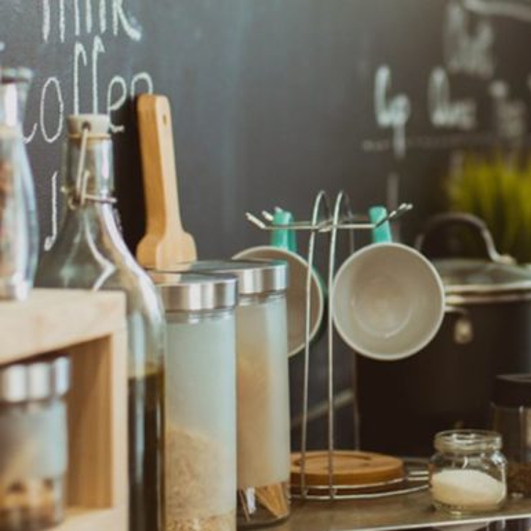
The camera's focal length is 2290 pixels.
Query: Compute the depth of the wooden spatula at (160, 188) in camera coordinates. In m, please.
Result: The wooden spatula at (160, 188) sits 2.06 metres from the camera.
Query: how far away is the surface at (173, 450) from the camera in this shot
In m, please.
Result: Relative to the camera, the surface at (173, 450) sits at a depth of 1.86 metres.
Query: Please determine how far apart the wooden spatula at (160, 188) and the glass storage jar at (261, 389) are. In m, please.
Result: A string stretched from the wooden spatula at (160, 188) to the glass storage jar at (261, 389) would measure 0.22 metres.
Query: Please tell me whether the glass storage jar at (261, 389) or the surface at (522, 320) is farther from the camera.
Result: Between the glass storage jar at (261, 389) and the surface at (522, 320), the greater distance from the camera belongs to the surface at (522, 320).
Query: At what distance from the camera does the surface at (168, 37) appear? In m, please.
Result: Relative to the camera, the surface at (168, 37) sits at a depth of 2.19 metres.
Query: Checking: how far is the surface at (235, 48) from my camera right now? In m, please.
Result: As far as I can tell, the surface at (235, 48) is 2.36 metres from the camera.
